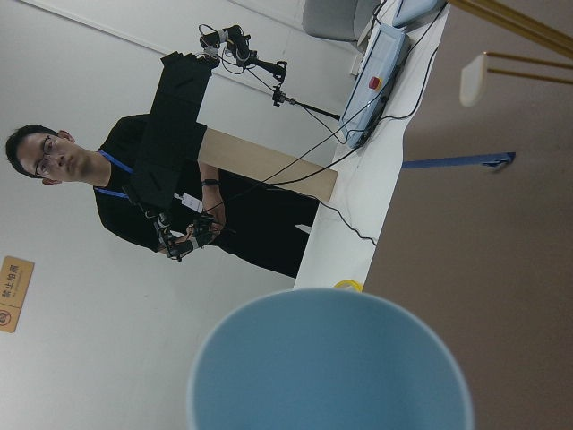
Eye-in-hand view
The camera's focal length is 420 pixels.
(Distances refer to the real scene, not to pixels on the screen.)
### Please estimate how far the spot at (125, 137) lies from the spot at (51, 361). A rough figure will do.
roughly 149 centimeters

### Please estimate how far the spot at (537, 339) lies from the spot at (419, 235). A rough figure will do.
roughly 21 centimeters

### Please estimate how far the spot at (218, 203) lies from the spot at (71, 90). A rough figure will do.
roughly 133 centimeters

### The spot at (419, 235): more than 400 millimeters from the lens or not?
yes

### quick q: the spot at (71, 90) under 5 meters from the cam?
yes

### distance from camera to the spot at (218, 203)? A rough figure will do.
It's about 150 centimeters away.

